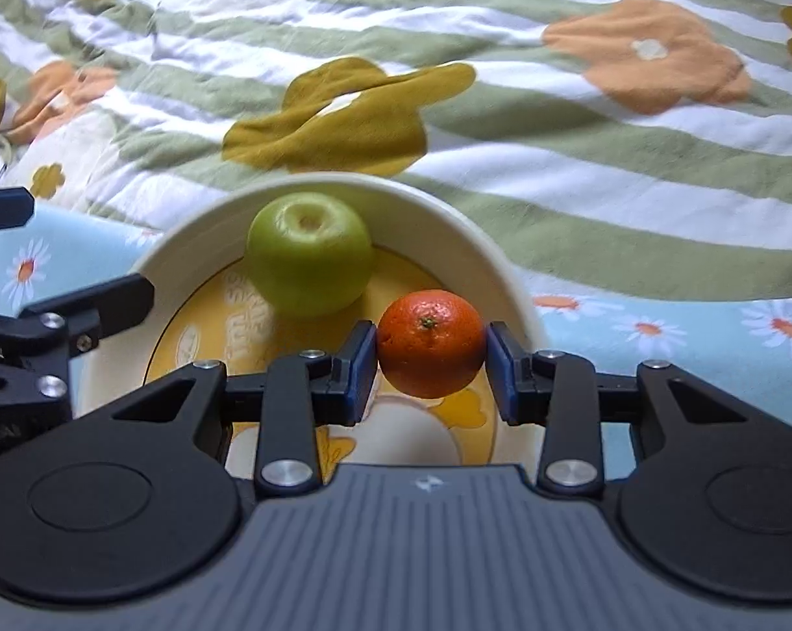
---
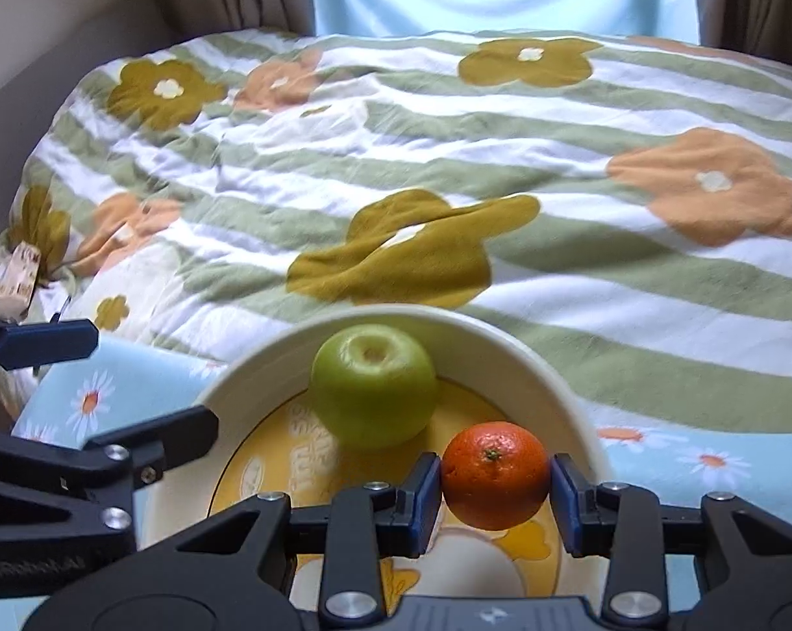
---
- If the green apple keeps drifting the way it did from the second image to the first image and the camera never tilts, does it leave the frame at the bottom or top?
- top
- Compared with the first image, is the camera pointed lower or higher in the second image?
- higher
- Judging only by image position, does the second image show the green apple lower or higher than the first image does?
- lower
